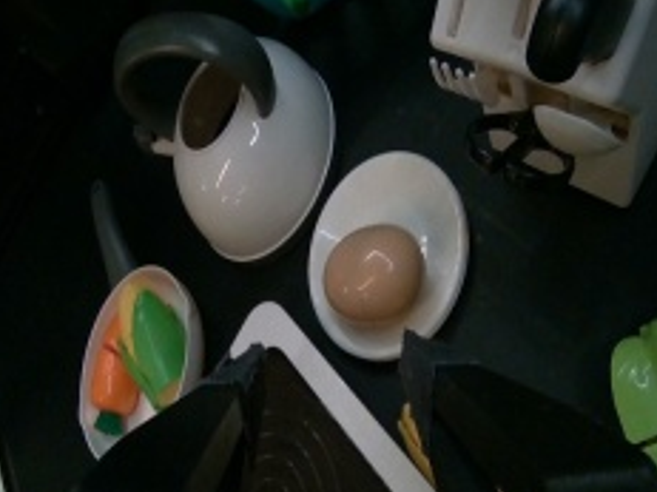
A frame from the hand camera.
Tell me if the brown egg at pixel [371, 274] would slide into a 2.7 cm opening without touching the sides.
No.

For my lab report, what is the width of the white kettle at pixel [251, 137]?
10.3 cm.

Tell me how far into the scene the white kettle at pixel [251, 137] sits, measured from the camera.
27.6 cm.

